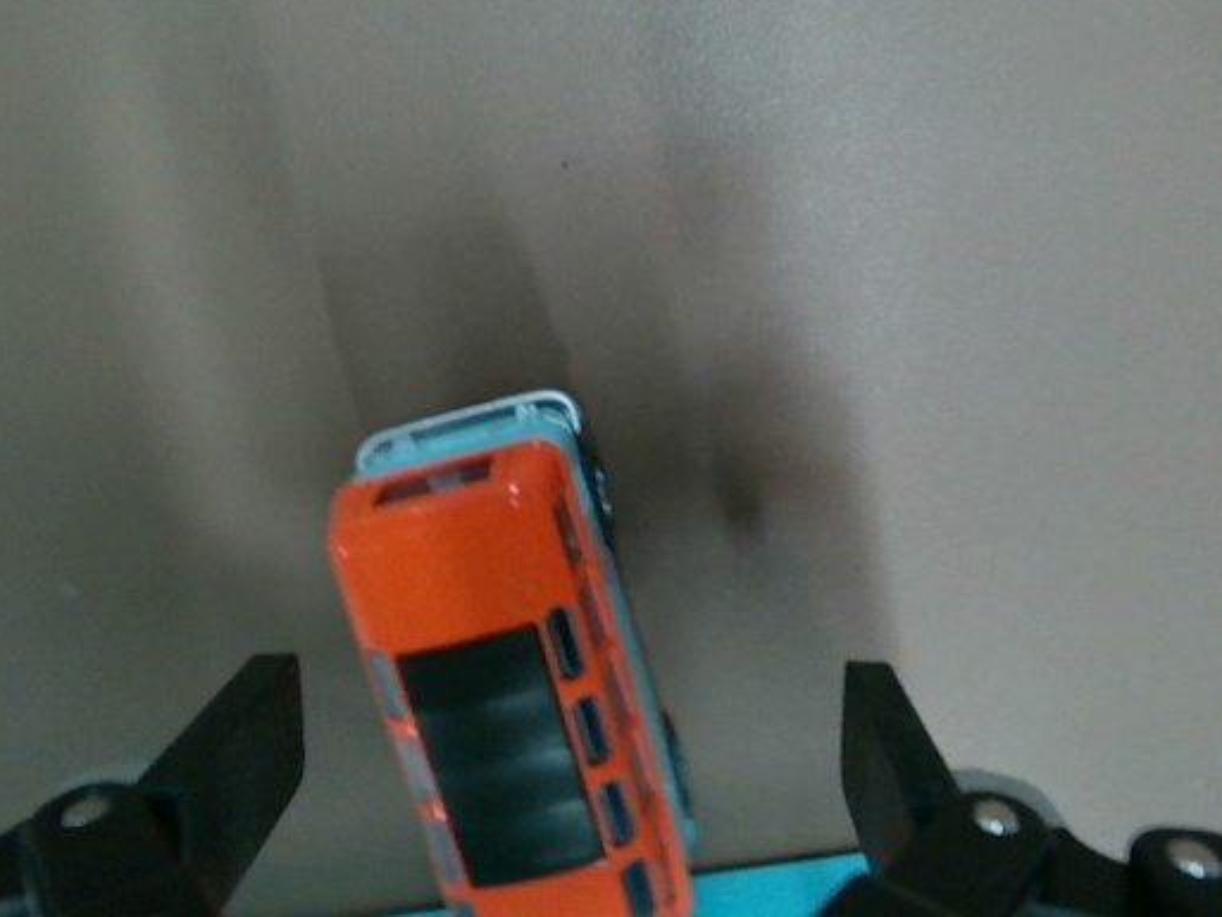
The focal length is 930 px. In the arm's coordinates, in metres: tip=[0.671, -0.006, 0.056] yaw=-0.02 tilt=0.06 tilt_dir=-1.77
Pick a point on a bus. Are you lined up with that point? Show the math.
Bus: at (510, 691)
Spot straight below the gripper: (581, 684)
Gap right in the picture: about -0.011 m
Gap up in the picture: about 0.004 m
Picture right, in the arm's axes = (cos(yaw), sin(yaw)) = (cos(-0.02), sin(-0.02)) = (1.000, -0.020)
Picture up, in the arm's axes = (-sin(yaw), cos(yaw)) = (0.020, 1.000)
Move = gap right * picture right + gap up * picture up = -0.011 * (1.000, -0.020) + 0.004 * (0.020, 1.000) = (-0.011, 0.004) m
New position = tip + move = (0.671, -0.006) + (-0.011, 0.004) = (0.660, -0.002) m
Distance to move = sqrt((-0.011)^2 + 0.004^2) = 0.012 m
Lined up (within 0.02 m)? 0.012 < 0.02, so yes
